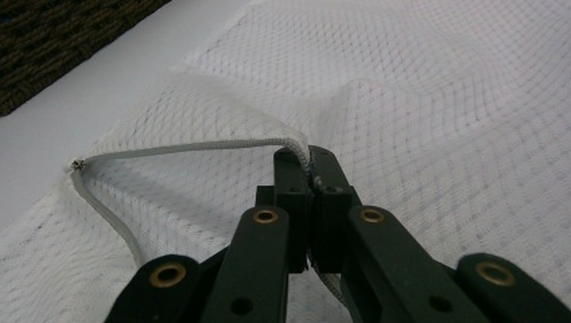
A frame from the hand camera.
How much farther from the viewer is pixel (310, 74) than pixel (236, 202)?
6.5 cm

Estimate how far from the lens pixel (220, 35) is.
25.1 cm

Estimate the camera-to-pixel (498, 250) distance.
11.5 cm

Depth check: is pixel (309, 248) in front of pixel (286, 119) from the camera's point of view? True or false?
true

